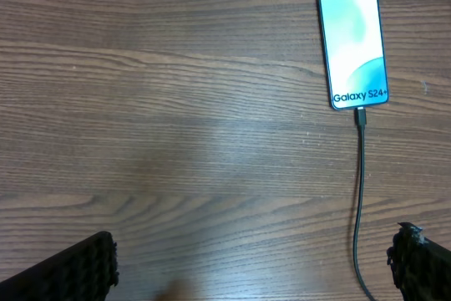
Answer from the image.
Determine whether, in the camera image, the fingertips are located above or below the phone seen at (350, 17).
Below
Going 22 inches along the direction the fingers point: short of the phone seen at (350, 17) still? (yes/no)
No
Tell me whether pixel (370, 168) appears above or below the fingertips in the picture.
Above
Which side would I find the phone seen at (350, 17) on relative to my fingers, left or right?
Right
